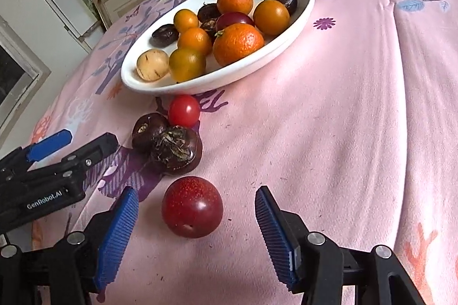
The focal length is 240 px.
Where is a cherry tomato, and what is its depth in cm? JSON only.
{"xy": [183, 109], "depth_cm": 20.7}
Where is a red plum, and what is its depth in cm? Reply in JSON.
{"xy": [191, 207], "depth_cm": 13.1}
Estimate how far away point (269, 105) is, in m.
0.19
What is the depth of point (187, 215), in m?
0.13
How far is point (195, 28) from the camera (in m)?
0.25
